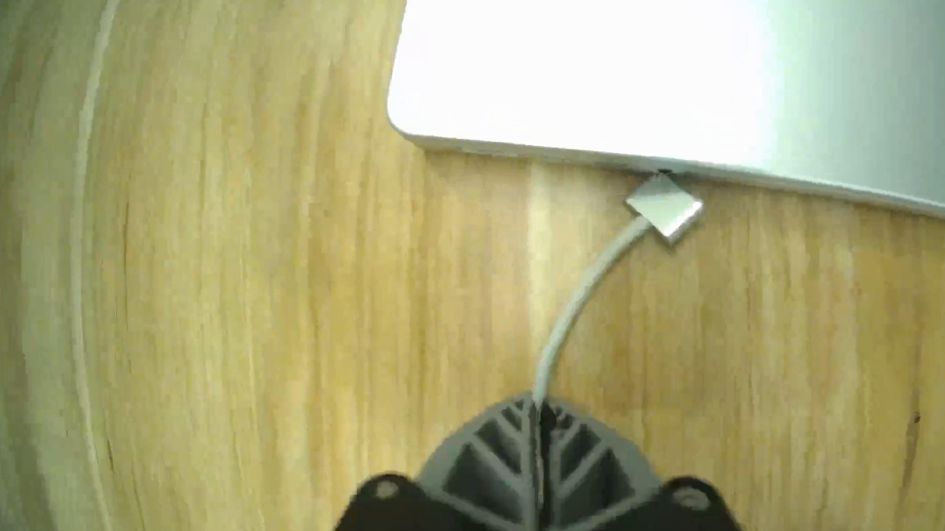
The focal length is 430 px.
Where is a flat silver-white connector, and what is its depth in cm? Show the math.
Pixel: (664, 210)
Opposite edges: (643, 182), (688, 227)
Size in the image = √((688 − 643)² + (227 − 182)²) = 64 px
True size ≈ 1.6 cm
Distance from the camera = focal length × true size / size in the image = 430 × 1.6 / 64 = 10.8 cm
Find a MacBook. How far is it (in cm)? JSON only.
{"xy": [682, 26], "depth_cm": 10.0}
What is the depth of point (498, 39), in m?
0.11
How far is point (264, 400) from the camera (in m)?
0.13
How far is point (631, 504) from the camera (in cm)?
7.1
